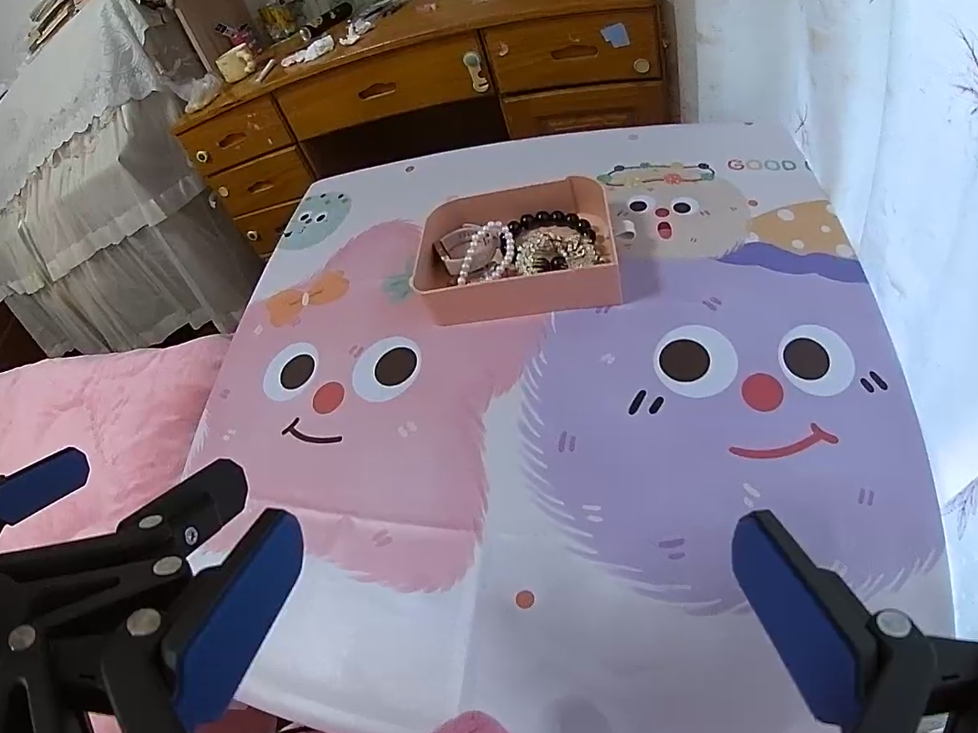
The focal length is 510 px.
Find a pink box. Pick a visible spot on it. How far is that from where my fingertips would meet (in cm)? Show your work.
Where the fingertips would meet: at (522, 504), depth: about 12.9 cm
Pink box: at (578, 288), depth: about 41.6 cm
Ahead = object depth - fingertip depth = 41.6 - 12.9 = 28.7 cm
Right of the fingertips: about 4.9 cm
Down from the fingertips: about -9.8 cm
Distance = sqrt(ahead^2 + right^2 + down^2) = sqrt(28.7^2 + 4.9^2 + (-9.8)^2) = 30.7 cm
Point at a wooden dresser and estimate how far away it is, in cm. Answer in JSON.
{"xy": [564, 51], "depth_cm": 84.9}
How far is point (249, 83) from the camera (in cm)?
96.2
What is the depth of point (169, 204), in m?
1.120
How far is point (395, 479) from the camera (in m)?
0.382
